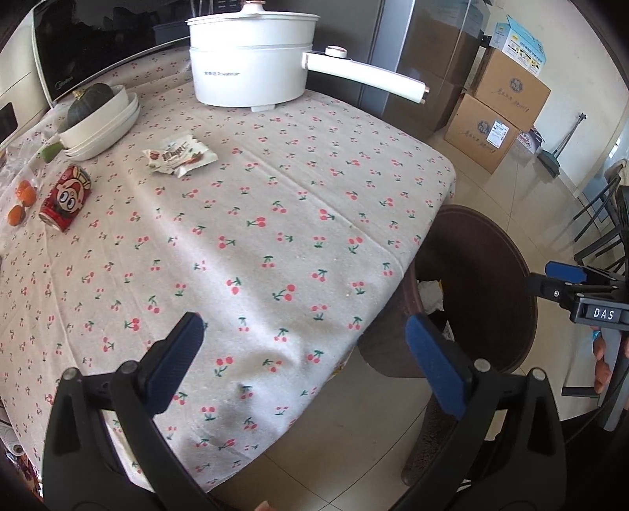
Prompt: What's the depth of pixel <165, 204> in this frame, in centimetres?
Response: 22.6 cm

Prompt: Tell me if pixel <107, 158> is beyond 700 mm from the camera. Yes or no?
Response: no

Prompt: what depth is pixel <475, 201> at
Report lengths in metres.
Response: 0.772 m

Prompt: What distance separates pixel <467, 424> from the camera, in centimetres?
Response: 3.9 cm

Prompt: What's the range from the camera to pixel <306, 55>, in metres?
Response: 0.305 m

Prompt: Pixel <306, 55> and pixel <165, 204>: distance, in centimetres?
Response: 31.9 cm

